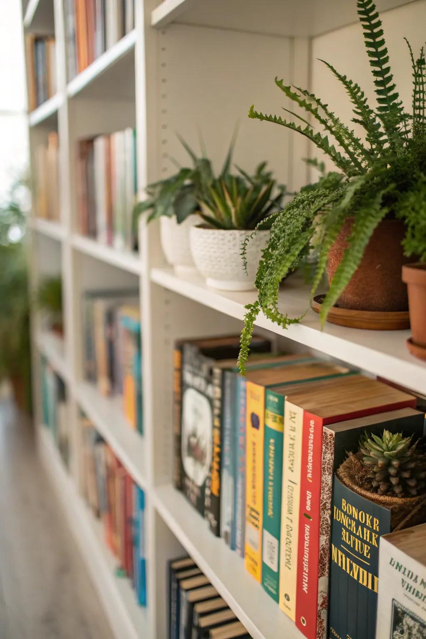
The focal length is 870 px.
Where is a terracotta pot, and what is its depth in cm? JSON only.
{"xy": [373, 269], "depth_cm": 117.1}
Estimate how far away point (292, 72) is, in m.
1.806
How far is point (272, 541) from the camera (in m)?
1.478
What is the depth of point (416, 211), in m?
1.076
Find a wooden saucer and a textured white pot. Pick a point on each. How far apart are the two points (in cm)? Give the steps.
Wooden saucer: at (364, 318), depth ~ 118.9 cm
Textured white pot: at (226, 257), depth ~ 146.0 cm
Gap across the image ~ 20.9 cm
Depth gap = 146.0 - 118.9 = 27.1 cm
Distance = sqrt(gap across the image**2 + depth gap**2) = sqrt(20.9**2 + 27.1**2) = 34.2 cm
